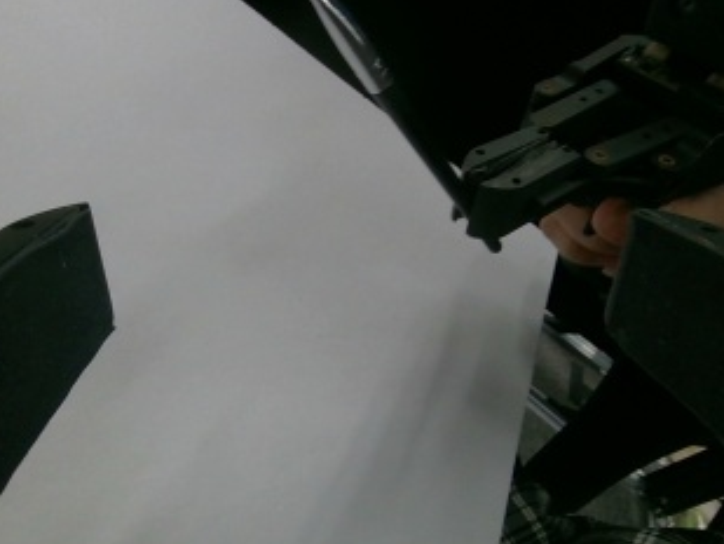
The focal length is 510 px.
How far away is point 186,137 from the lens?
333mm

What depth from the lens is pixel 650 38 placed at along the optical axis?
8.30 inches

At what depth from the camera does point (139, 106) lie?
12.92 inches

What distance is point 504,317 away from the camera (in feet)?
1.28

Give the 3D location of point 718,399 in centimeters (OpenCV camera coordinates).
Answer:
(4.9, 1.8, 7.2)

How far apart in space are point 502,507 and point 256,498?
136 mm

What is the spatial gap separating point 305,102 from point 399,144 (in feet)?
0.34

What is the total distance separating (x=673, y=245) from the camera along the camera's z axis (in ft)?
0.26

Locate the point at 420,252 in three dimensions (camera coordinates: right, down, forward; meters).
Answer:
(0.044, -0.015, 0.392)

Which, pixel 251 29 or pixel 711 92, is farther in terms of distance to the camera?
pixel 251 29

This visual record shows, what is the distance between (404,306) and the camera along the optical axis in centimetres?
33.7

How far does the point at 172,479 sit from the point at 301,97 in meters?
0.36

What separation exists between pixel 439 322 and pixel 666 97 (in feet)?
0.62

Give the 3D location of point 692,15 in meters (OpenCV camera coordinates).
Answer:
(0.121, -0.094, 0.193)

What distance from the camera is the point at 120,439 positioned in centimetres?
19.0

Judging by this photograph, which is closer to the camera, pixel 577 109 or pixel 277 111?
pixel 577 109

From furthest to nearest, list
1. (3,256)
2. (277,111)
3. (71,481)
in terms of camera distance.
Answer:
(277,111), (71,481), (3,256)

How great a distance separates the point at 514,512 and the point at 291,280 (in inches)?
7.99

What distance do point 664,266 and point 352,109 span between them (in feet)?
1.49

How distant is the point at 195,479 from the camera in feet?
0.64

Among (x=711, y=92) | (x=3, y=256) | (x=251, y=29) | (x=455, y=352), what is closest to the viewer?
(x=3, y=256)

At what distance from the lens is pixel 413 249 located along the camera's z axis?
15.29 inches

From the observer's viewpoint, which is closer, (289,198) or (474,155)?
(474,155)
